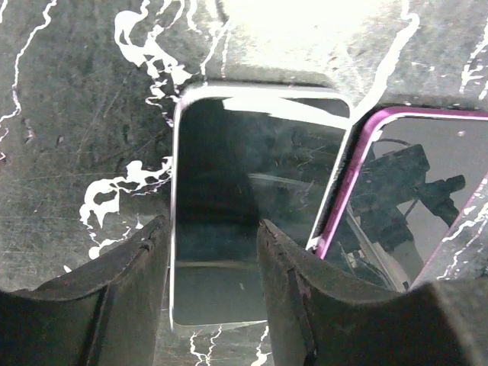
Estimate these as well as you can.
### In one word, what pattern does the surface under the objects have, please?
Marbled

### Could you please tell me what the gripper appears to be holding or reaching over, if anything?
The gripper's fingers are over a flat, dark, rectangular object with a silvery edge.

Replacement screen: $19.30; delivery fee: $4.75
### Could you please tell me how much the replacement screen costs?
$19.30

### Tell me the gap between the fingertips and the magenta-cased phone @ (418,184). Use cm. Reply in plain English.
The magenta-cased phone @ (418,184) lies roughly 10.2 centimeters from the fingertips.

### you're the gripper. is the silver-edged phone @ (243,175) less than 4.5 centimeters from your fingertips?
yep

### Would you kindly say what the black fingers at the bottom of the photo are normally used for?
Gripping and picking up objects

